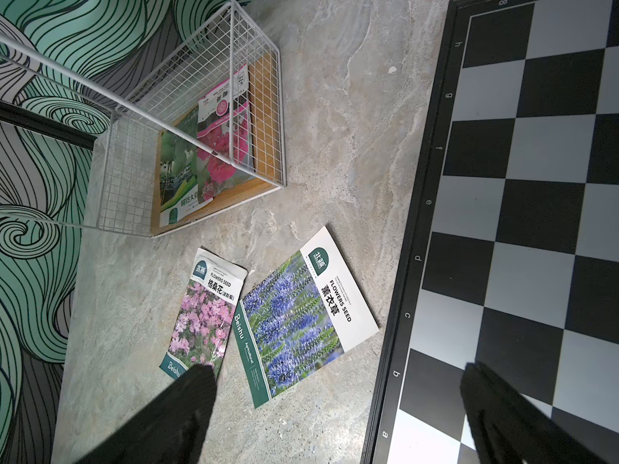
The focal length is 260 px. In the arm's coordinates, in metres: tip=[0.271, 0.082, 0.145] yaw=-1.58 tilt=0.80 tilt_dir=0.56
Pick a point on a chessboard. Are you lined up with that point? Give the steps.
Chessboard: pixel (547, 274)
Going straight down, the gripper lands at: (407, 330)
Offset right in the picture ≈ 0.084 m
Offset up in the picture ≈ 0.037 m
Picture right, in the arm's axes = (cos(yaw), sin(yaw)) = (cos(-1.58), sin(-1.58)) = (-0.009, -1.000)
Picture up, in the arm's axes = (-sin(yaw), cos(yaw)) = (1.000, -0.009)
Move = offset right · picture right + offset up · picture up = 0.084 · (-0.009, -1.000) + 0.037 · (1.000, -0.009) = (0.036, -0.084) m
New position = tip + move = (0.271, 0.082) + (0.036, -0.084) = (0.307, -0.002) m
Distance to move = √(0.036² + (-0.084)²) = 0.091 m
Lined up (within 0.02 m)? 0.091 ≥ 0.02, so no
